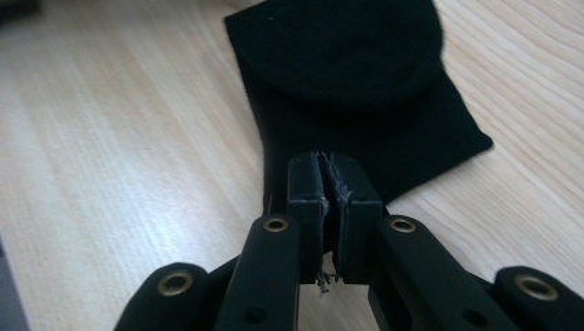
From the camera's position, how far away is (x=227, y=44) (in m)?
0.143

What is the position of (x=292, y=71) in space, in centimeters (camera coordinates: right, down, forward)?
(0.0, -3.6, 11.4)

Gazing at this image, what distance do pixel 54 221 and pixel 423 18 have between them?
167 millimetres

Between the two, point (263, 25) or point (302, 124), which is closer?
point (302, 124)

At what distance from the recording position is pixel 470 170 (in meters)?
0.117

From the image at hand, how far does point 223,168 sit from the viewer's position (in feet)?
0.397

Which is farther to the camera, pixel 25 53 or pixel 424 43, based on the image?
pixel 25 53

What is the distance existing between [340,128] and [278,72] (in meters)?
0.033

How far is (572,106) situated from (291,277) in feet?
0.479

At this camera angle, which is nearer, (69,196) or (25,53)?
(69,196)

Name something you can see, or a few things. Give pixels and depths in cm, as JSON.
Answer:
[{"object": "sock", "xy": [357, 76], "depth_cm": 11.3}]

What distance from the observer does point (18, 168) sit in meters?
0.123

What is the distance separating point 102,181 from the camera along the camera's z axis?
120 millimetres

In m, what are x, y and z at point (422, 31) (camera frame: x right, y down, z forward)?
(0.052, -0.054, 0.119)

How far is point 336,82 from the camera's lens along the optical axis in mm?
110

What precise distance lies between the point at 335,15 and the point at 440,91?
54mm

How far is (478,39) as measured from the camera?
0.141m

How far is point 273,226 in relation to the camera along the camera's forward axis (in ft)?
0.233
